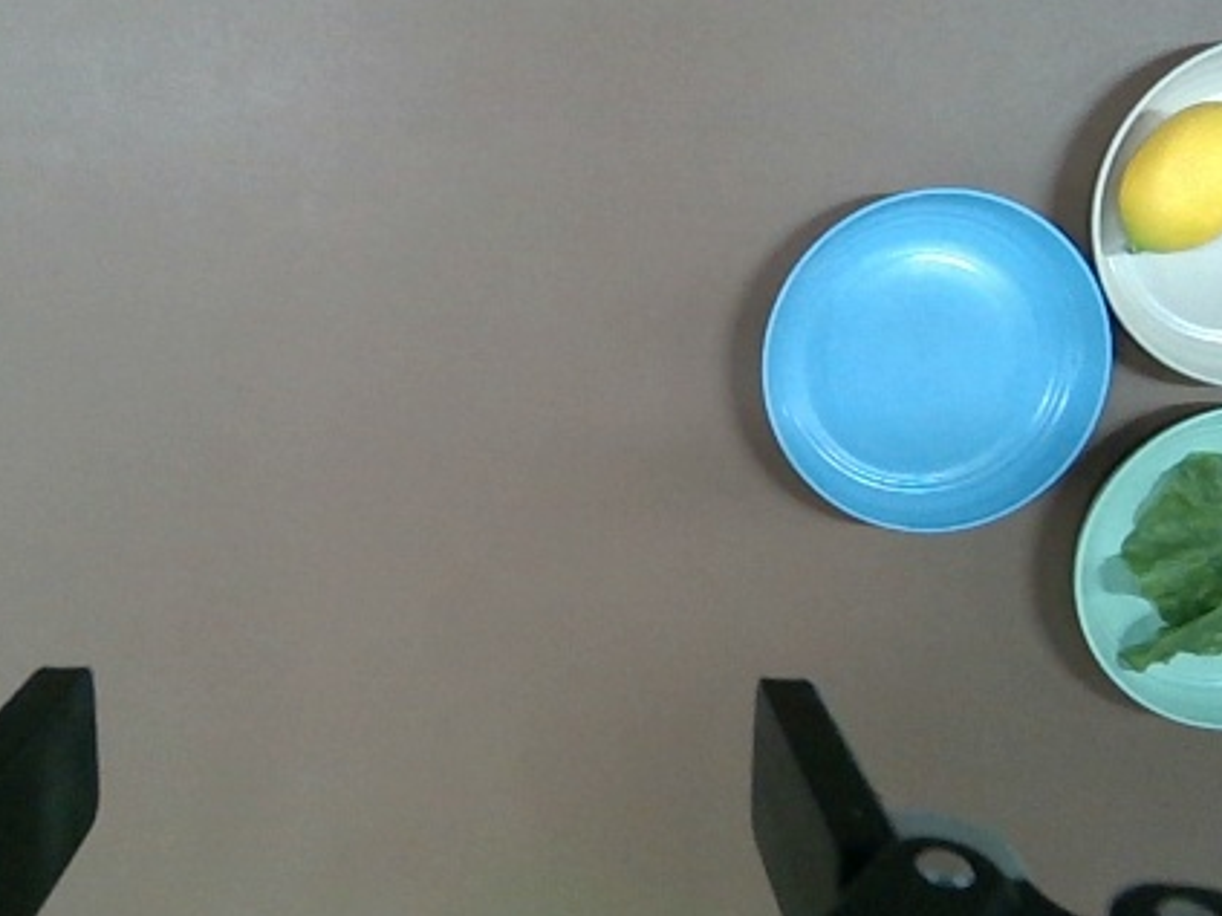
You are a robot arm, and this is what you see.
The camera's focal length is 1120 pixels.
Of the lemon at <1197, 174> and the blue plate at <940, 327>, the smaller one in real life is the lemon.
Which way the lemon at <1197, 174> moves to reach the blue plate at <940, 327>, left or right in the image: left.
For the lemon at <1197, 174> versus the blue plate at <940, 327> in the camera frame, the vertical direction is up.
